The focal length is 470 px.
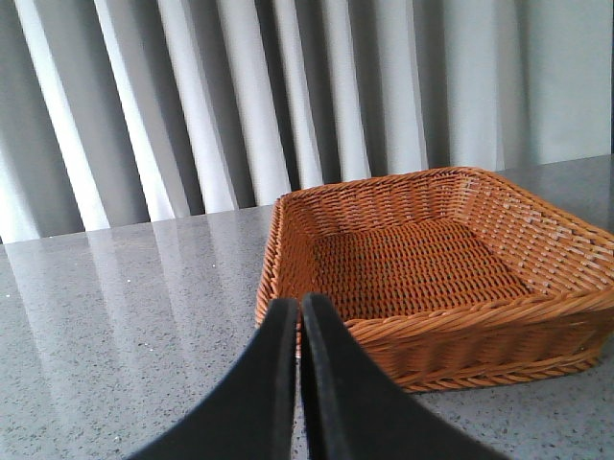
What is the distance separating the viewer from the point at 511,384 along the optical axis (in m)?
0.300

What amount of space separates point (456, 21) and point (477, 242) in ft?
1.297

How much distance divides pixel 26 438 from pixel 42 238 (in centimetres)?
55.6

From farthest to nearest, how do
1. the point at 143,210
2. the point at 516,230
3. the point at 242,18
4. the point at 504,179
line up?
the point at 143,210 → the point at 242,18 → the point at 504,179 → the point at 516,230

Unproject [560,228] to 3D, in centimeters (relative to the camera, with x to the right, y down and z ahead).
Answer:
(19.7, 1.5, 36.9)

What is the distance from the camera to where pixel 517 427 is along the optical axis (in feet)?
0.878

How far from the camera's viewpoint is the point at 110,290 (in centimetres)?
54.7

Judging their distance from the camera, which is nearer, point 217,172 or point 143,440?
point 143,440

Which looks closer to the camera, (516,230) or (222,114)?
(516,230)

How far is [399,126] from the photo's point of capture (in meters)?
0.764

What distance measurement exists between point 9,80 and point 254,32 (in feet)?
1.287

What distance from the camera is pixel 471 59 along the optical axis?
72.6 centimetres

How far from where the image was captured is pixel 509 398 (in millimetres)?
290

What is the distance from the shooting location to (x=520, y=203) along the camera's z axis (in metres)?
0.432

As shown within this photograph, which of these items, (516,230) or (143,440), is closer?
(143,440)

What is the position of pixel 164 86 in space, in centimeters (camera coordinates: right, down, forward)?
(-23.0, -19.6, 75.8)

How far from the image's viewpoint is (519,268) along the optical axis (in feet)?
1.338

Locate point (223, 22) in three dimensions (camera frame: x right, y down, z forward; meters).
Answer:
(-0.129, -0.285, 0.723)

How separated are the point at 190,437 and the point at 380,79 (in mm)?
738

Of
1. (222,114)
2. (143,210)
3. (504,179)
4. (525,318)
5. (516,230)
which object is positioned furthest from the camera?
(143,210)

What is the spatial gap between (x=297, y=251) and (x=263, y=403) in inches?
15.18

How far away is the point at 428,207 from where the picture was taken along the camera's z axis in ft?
1.832

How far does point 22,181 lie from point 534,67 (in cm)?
84.3
